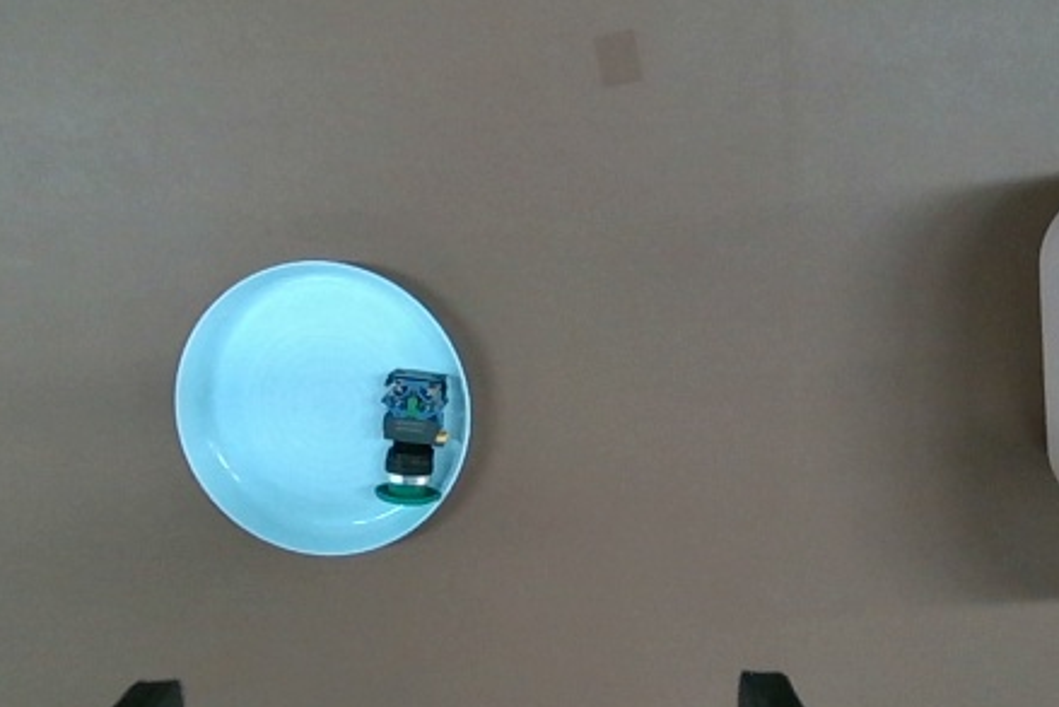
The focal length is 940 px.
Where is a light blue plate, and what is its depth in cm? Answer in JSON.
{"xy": [290, 358], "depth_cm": 58.5}
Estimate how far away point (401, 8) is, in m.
0.551
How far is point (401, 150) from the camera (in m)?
0.564
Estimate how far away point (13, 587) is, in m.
0.630
